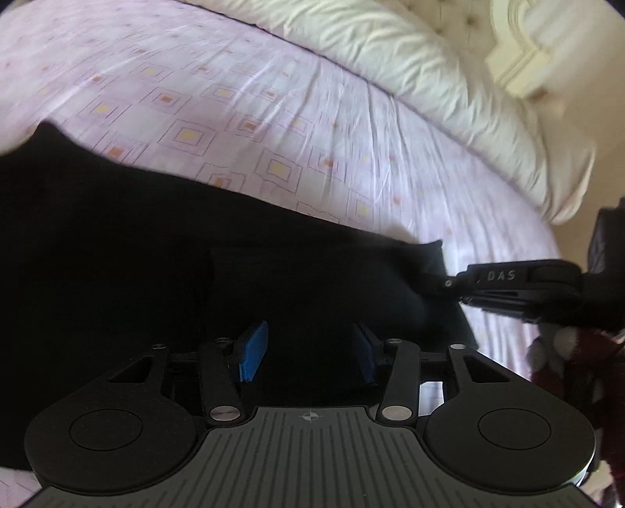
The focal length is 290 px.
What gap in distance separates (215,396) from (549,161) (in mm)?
870

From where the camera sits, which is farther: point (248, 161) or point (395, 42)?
point (395, 42)

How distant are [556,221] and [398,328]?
0.846 meters

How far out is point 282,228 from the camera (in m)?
0.188

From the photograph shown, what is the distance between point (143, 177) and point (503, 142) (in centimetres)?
65.4

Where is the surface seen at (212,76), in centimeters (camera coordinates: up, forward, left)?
(19.3, 25.3, 10.1)

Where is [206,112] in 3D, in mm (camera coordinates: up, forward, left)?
(126, 220, 88)

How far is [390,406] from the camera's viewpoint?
0.206 feet

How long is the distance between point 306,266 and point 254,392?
0.264 feet

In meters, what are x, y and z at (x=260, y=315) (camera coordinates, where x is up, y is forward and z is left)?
(-0.031, 0.155, 0.026)

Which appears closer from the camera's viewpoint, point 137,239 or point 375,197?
point 137,239

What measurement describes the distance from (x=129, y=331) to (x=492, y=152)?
67.7cm

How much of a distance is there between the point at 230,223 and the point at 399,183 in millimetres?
209

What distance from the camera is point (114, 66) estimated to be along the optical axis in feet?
0.644

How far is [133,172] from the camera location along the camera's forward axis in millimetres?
156

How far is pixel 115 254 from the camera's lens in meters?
0.132

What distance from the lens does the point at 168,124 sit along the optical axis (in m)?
0.193

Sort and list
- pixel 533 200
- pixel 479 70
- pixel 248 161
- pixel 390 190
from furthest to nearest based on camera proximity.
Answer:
pixel 533 200, pixel 479 70, pixel 390 190, pixel 248 161

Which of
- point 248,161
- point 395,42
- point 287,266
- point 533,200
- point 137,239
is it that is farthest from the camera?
point 533,200

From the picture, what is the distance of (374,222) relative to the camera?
247 millimetres

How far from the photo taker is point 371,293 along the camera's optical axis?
0.190 m

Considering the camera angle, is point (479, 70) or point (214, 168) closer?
point (214, 168)

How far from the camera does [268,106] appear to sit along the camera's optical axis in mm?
266
